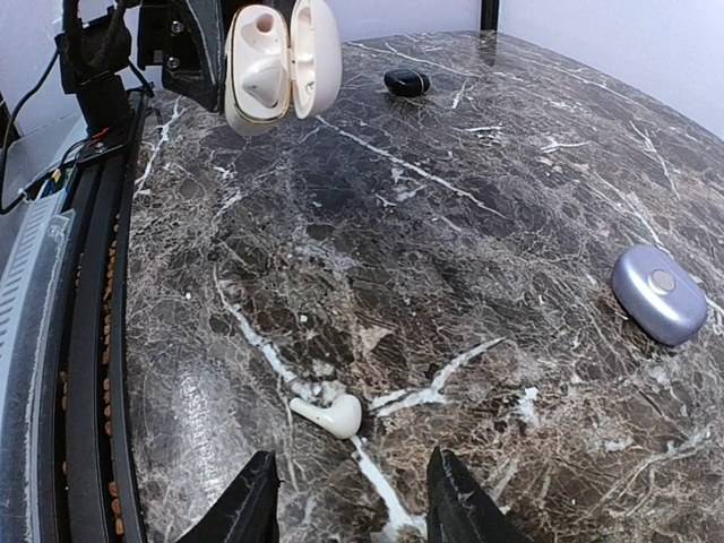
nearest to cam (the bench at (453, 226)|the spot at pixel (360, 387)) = The spot at pixel (360, 387)
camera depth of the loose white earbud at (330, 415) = 0.150 meters
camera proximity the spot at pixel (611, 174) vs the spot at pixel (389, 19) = The spot at pixel (611, 174)
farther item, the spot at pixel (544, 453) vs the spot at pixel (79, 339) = The spot at pixel (79, 339)
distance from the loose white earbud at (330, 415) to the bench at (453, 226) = 0.141 meters
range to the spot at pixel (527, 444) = 0.138 meters
